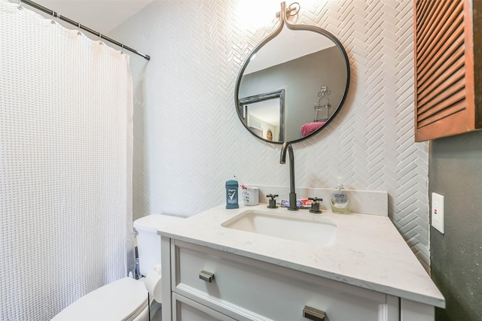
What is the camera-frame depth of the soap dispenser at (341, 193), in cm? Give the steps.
Edges: (338, 176), (340, 213)
Physical size parallel to the image plane ~ 16.6 cm
Apparent size = sqrt((340 - 338)**2 + (213 - 176)**2) = 37 px
Focal length ~ 190 px
Distance from the camera = focal length * physical size / apparent size = 190 * 16.6 / 37 = 85.2 cm
